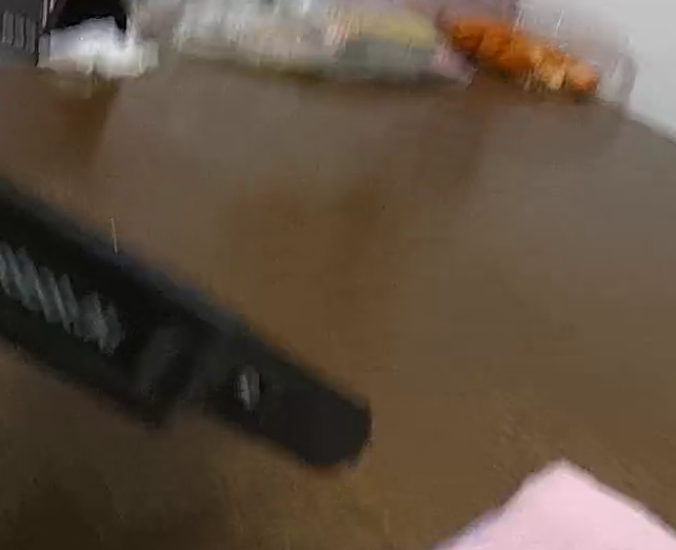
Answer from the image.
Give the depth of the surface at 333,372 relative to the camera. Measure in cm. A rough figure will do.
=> Somewhere near 29 centimetres.
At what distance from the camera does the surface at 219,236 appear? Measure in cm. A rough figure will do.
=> Depth: 38 centimetres.
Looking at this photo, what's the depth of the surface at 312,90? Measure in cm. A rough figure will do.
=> It's roughly 65 centimetres from the lens.
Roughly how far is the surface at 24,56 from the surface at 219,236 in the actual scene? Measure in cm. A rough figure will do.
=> Just about 39 centimetres.
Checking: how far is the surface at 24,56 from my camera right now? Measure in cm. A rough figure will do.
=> That's 64 centimetres.
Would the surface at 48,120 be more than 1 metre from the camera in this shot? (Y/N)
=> N.
